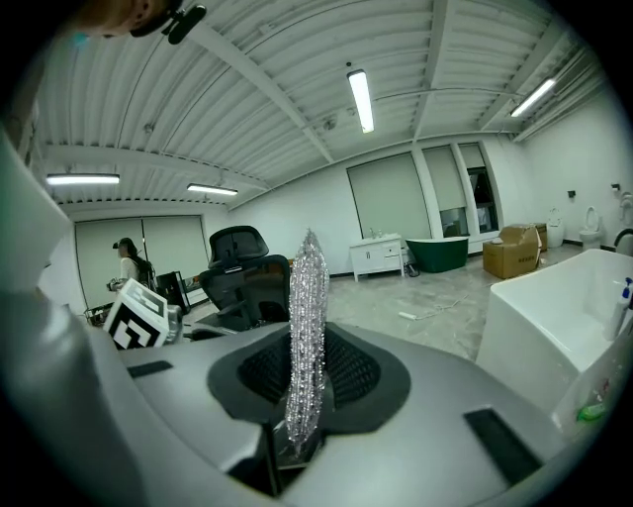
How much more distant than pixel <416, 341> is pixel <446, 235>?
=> 5.5 ft
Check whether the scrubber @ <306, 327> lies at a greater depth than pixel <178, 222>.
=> no
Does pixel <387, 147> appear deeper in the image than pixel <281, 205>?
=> no
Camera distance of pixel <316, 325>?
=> 0.3 ft
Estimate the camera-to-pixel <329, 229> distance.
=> 11.7 ft
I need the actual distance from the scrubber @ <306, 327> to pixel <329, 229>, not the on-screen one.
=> 11.6 ft
